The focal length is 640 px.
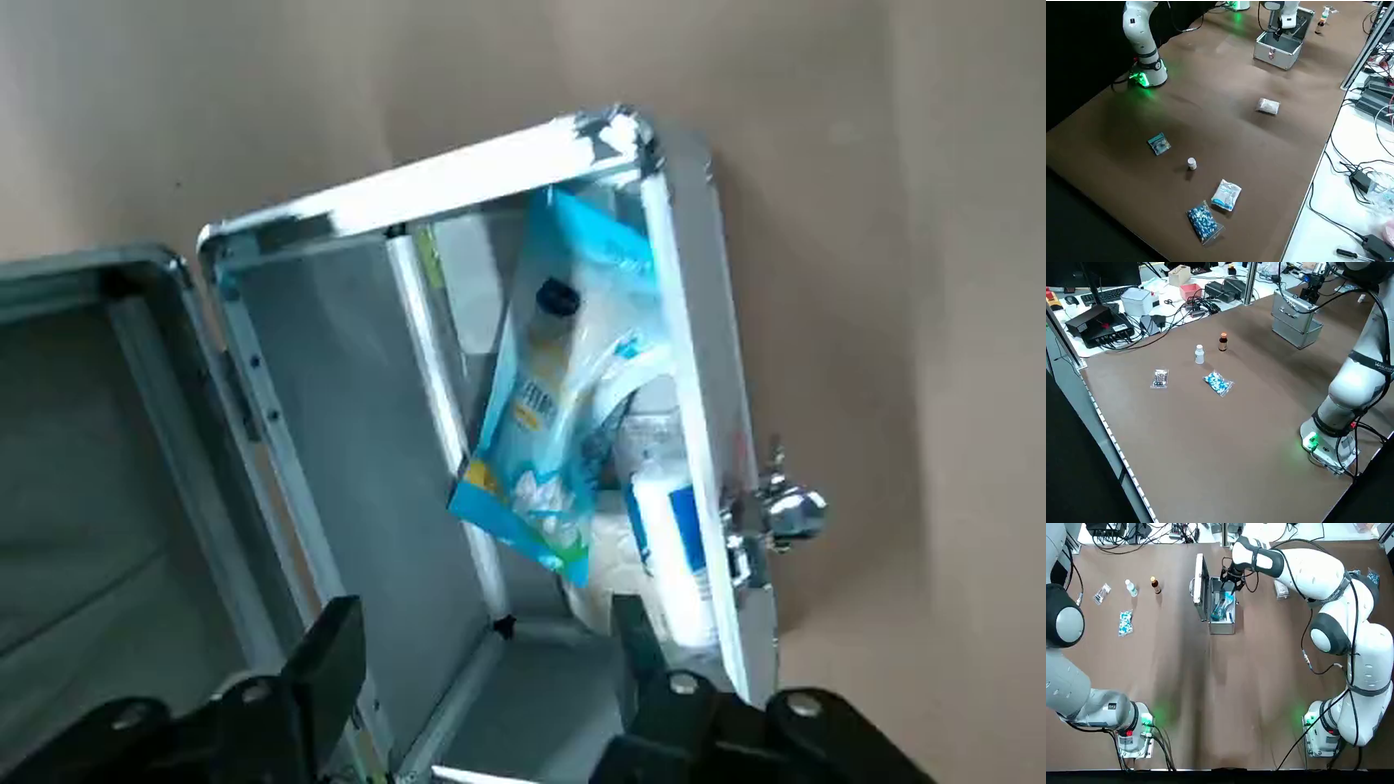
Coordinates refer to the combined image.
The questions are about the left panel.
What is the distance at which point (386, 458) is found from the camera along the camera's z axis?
0.961 ft

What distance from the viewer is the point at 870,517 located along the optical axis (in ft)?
0.917

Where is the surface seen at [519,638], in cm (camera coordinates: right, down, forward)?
(-0.3, 13.7, 35.6)

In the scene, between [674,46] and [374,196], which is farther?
[674,46]

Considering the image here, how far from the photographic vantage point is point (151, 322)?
0.227 meters

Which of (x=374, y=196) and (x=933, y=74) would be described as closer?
(x=374, y=196)

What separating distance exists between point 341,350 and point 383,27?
0.496ft

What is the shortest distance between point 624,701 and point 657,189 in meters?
0.115

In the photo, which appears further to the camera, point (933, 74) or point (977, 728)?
point (977, 728)

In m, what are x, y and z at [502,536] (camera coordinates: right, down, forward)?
(-0.011, 0.070, 0.311)

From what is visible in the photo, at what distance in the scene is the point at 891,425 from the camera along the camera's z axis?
264mm

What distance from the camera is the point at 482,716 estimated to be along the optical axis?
30.2 centimetres

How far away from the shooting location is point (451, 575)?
1.086 feet

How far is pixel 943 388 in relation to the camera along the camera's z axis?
0.827 feet

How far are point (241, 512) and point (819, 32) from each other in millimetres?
281

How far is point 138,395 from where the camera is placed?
0.230 metres

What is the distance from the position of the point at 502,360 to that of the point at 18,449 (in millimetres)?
185
